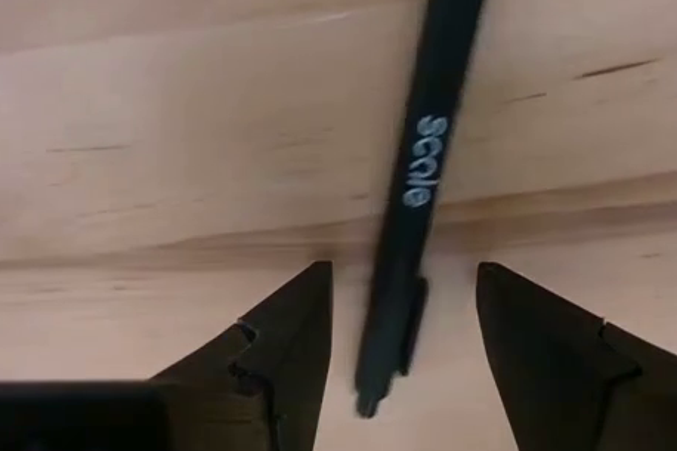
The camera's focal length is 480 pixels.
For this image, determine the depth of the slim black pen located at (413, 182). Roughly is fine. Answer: about 10 cm
